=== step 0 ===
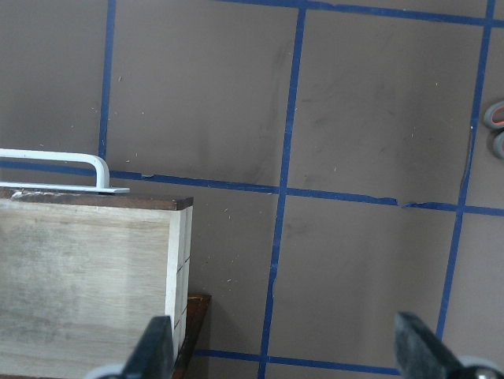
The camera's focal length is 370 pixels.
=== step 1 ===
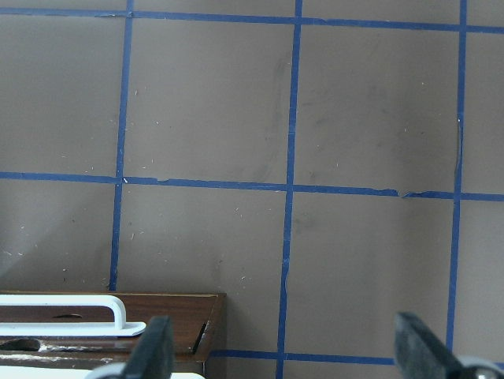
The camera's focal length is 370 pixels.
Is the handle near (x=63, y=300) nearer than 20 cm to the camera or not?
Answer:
Nope
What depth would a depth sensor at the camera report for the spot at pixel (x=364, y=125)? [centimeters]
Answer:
51.9 cm
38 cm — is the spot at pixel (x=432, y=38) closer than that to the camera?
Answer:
Nope
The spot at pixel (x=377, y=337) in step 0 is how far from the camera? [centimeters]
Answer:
50.6 cm
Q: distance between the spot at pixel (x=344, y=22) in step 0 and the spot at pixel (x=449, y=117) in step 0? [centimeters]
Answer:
18.2 cm
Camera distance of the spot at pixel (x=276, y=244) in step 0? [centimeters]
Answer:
49.5 cm
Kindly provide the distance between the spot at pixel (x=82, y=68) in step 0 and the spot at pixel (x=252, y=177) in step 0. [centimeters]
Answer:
26.4 cm
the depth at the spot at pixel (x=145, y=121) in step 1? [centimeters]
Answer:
52.3 cm
